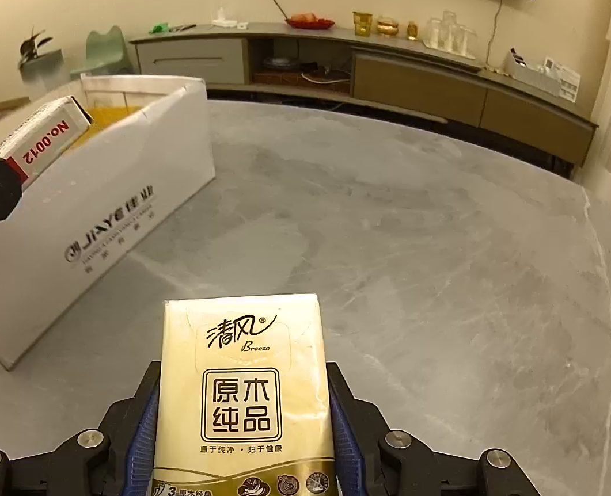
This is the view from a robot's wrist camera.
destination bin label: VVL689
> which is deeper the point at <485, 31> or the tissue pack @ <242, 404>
The point at <485, 31>.
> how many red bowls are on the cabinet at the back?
There is one red bowl on the back cabinet.
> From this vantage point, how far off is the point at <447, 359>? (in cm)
24.6 cm.
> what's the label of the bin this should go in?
The destination bin label is VVL689.
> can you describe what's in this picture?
A gripper holds a cream-coloured Breeze pack over a grey marble-look table, with a white open box on the left and a long low cabinet along the back wall.
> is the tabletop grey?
Yes, the tabletop is grey with a marble-like pattern.
